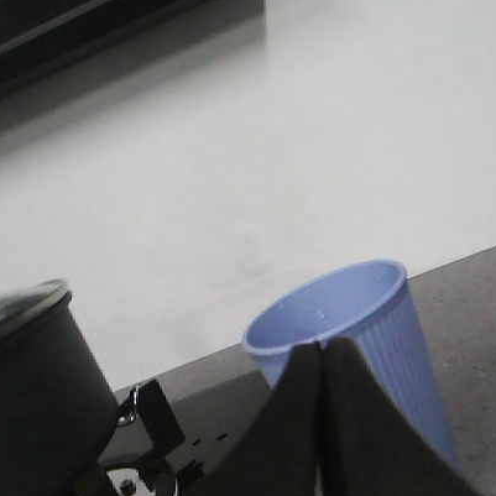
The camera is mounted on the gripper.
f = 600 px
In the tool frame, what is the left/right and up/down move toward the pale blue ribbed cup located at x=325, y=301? Shift 0.1 centimetres to the right and 8.2 centimetres down.
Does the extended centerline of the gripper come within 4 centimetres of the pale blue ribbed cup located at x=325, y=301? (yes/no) no
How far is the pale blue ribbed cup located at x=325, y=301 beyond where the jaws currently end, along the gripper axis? Still 18.7 centimetres.
